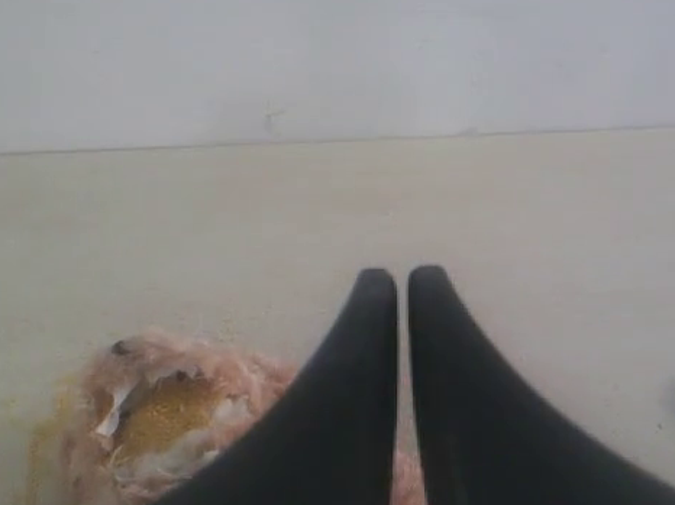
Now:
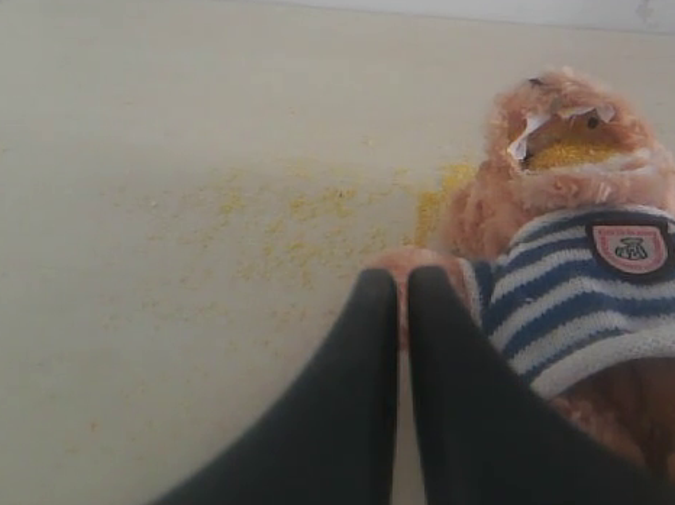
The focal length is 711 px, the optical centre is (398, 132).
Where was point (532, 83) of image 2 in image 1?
[116, 354]
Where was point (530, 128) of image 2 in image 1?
[118, 401]
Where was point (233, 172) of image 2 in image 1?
out of view
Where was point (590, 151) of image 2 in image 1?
[180, 407]
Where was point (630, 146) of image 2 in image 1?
[217, 392]
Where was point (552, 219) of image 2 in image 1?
out of view
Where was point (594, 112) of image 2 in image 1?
[179, 370]
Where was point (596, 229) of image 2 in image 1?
out of view
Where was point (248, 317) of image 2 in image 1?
out of view
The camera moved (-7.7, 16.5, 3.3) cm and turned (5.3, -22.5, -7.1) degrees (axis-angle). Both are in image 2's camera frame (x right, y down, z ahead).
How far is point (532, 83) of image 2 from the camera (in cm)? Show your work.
In image 1: (116, 354)
Lens distortion: small
Without the rotation = (116, 354) rotated by (-5.3, 22.5, 7.1) degrees = (377, 390)
Shift in y = 390 - 83 = 307 px
Pixels from centre = 390 - 132 = 258 px
Depth = (focal length * move down - pixels from centre * move ahead) / shift = (711 * 16.5 - 258 * 3.3) / 307 = (11731.5 - 851.4) / 307 = 10880.1 / 307 = 35.4 cm
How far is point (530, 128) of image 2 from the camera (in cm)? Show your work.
In image 1: (118, 401)
Lens distortion: small
Without the rotation = (118, 401) rotated by (-5.3, 22.5, 7.1) degrees = (372, 436)
Shift in y = 436 - 128 = 308 px
Pixels from centre = 436 - 132 = 304 px
Depth = (focal length * move down - pixels from centre * move ahead) / shift = (711 * 16.5 - 304 * 3.3) / 308 = (11731.5 - 1003.2) / 308 = 10728.3 / 308 = 34.8 cm
